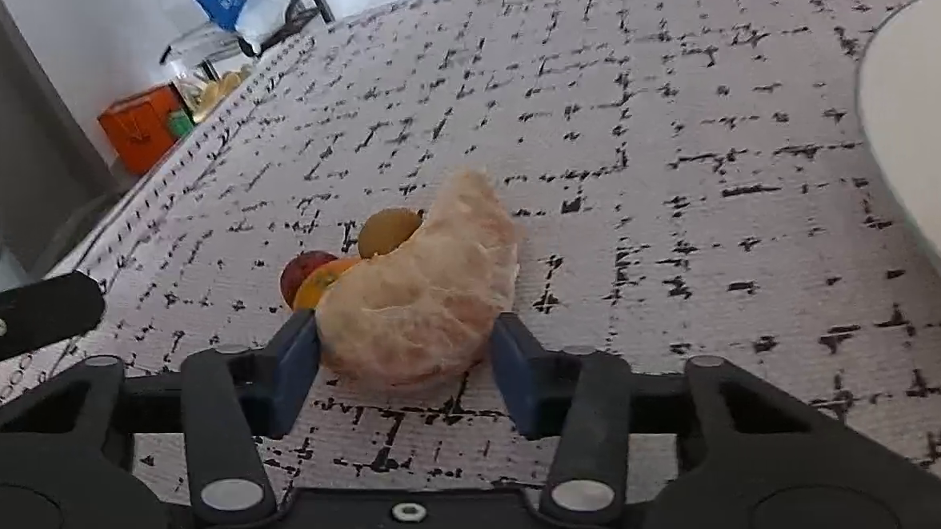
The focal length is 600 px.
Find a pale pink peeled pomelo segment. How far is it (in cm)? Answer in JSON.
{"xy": [420, 293], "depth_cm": 16.1}
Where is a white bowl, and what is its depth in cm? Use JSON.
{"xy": [912, 100], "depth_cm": 14.1}
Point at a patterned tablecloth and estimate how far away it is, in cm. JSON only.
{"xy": [672, 100], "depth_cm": 22.9}
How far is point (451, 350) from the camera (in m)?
0.156
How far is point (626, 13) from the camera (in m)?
0.313
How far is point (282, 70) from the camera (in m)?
0.476
